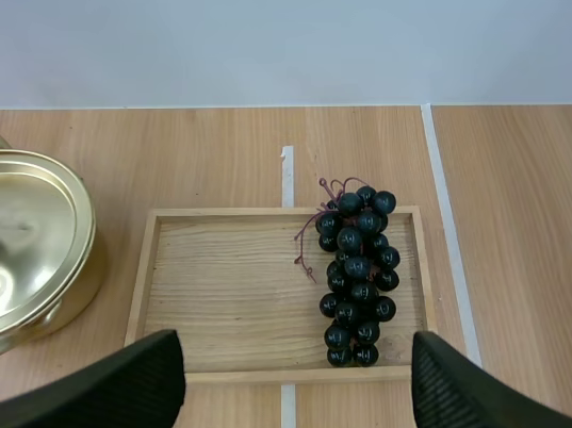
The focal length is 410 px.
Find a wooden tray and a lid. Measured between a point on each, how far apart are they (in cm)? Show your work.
Wooden tray: at (221, 280), depth ≈ 37.9 cm
Lid: at (46, 208), depth ≈ 33.5 cm
Offset across the image ≈ 14.6 cm
Depth offset = 37.9 - 33.5 = 4.4 cm
Straight-line distance = √(offset across the image² + depth offset²) = √(14.6² + 4.4²) = 15.2 cm
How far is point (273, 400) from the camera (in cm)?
34.4
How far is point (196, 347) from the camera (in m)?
0.351
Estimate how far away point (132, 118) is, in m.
0.466
